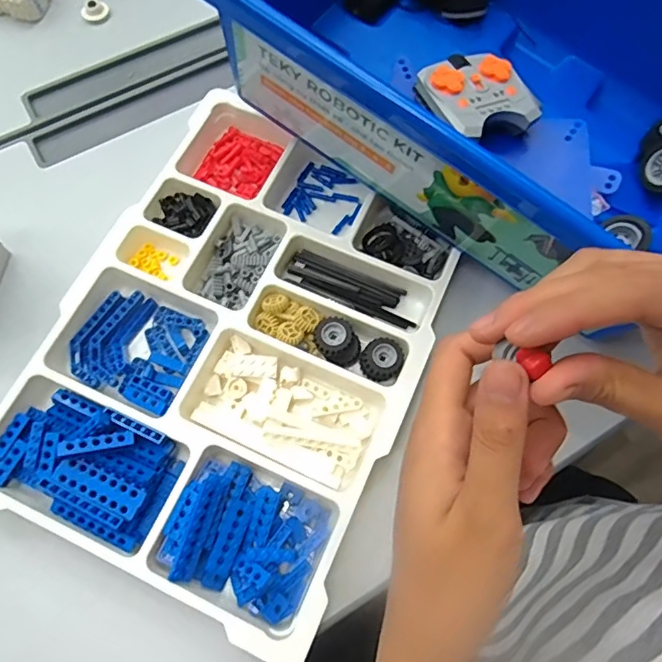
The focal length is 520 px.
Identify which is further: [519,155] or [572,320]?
[519,155]

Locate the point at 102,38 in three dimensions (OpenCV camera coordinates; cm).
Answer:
(-22.9, -29.3, 51.9)

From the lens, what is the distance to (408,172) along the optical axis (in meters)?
0.36

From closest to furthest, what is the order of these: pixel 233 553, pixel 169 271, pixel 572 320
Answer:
1. pixel 572 320
2. pixel 233 553
3. pixel 169 271

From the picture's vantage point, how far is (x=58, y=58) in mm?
517

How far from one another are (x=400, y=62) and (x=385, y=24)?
0.139 feet

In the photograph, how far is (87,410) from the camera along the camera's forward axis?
1.222ft

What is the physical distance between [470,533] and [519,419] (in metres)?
0.05

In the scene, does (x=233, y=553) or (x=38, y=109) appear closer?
(x=233, y=553)

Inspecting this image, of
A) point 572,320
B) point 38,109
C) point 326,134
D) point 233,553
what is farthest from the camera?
point 38,109

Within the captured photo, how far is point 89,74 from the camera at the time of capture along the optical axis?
50.2 cm

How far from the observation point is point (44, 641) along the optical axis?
0.41m

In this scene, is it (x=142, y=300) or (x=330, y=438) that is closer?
(x=330, y=438)

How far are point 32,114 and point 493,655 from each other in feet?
1.88

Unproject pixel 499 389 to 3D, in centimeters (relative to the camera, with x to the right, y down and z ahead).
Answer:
(6.3, 2.2, 19.3)

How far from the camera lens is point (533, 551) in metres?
0.35

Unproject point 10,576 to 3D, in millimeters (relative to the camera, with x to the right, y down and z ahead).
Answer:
(-261, 200, 422)

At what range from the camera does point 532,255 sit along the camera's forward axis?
0.35 metres

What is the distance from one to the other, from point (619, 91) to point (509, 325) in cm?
40.5

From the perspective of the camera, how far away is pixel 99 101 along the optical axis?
491 mm

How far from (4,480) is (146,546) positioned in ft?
0.37

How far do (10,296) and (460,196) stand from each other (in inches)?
14.45

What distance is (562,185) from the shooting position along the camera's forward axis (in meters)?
0.43
